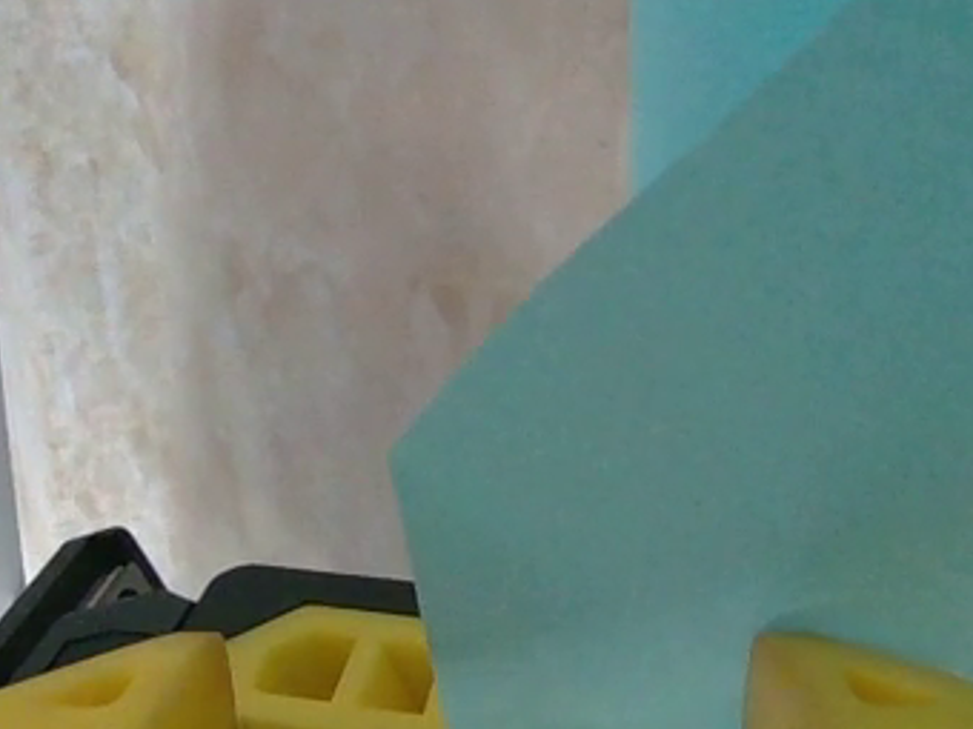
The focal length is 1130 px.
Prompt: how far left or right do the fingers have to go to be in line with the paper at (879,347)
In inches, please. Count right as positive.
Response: 1.1

